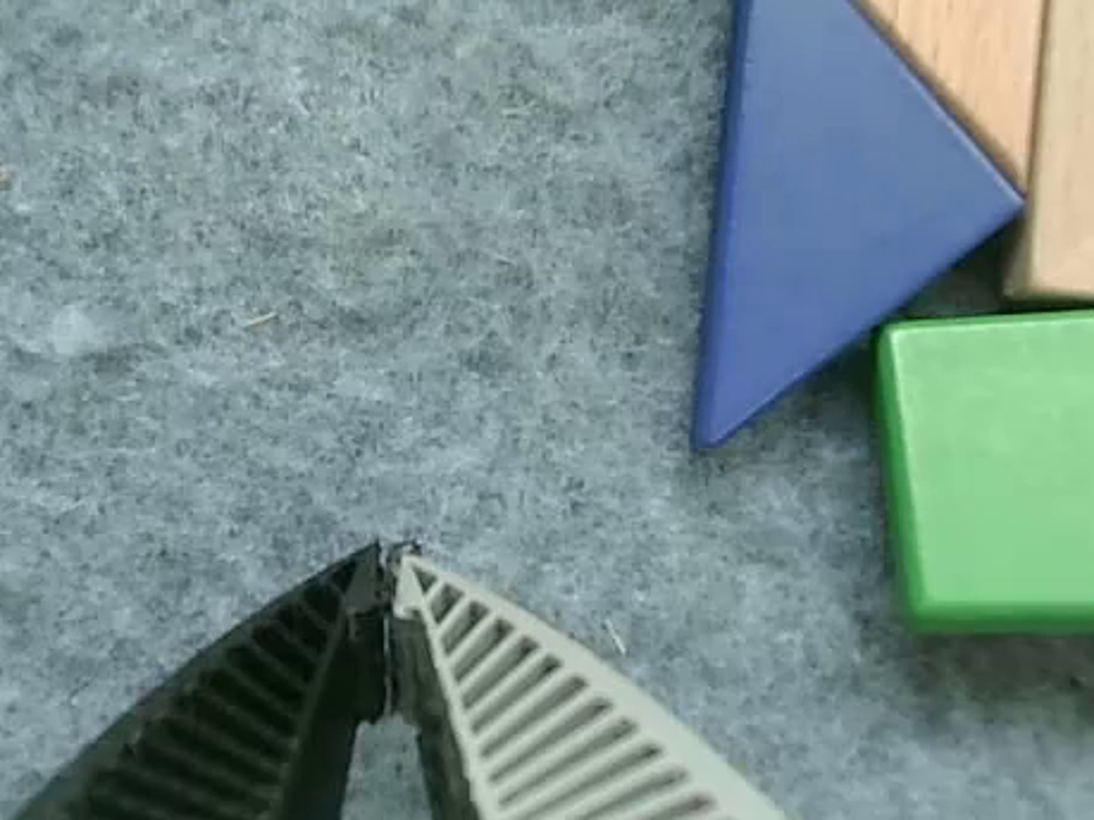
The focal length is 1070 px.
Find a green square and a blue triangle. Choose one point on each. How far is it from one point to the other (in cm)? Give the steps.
Green square: at (1042, 430), depth ≈ 11.5 cm
Blue triangle: at (856, 191), depth ≈ 12.3 cm
Difference across the image ≈ 3.2 cm
Depth difference = 12.3 - 11.5 = 0.8 cm
Distance = √(difference across the image² + depth difference²) = √(3.2² + 0.8²) = 3.3 cm
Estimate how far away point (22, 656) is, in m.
0.137
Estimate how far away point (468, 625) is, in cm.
11.0
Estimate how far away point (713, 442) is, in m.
0.124
